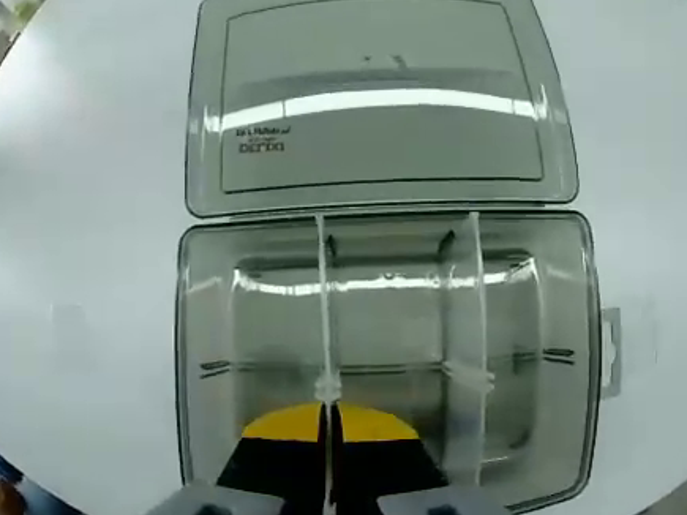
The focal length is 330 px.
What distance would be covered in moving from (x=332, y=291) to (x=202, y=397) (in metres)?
0.08

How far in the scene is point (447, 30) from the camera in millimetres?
117

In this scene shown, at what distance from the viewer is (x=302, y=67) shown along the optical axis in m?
0.12

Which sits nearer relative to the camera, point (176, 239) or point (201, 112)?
point (201, 112)

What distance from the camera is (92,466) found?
0.466 ft

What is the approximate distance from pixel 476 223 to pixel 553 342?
8.0cm

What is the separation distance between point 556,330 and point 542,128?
9.1 cm

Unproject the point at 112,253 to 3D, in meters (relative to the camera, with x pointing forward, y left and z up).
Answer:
(0.172, 0.143, 0.002)

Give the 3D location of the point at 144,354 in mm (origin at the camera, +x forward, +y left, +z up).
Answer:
(157, 110, -55)

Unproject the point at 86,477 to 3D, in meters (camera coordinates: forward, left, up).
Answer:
(0.140, 0.175, -0.156)

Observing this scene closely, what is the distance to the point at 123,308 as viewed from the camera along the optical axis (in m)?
0.16

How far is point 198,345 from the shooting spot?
0.401ft

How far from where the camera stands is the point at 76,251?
176mm

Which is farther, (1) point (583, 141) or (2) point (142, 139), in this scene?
(2) point (142, 139)

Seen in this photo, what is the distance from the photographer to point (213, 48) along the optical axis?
124 millimetres

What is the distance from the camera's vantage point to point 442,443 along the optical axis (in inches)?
5.28

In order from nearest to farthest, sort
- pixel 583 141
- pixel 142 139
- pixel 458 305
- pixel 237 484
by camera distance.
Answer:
pixel 237 484 → pixel 458 305 → pixel 583 141 → pixel 142 139

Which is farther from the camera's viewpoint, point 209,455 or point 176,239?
point 176,239

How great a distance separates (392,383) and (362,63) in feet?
0.46

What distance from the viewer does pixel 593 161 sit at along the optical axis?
160 mm

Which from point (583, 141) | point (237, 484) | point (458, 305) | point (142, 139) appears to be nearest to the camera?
point (237, 484)

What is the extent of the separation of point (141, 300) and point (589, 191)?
270 mm

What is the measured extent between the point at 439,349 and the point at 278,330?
0.249 ft
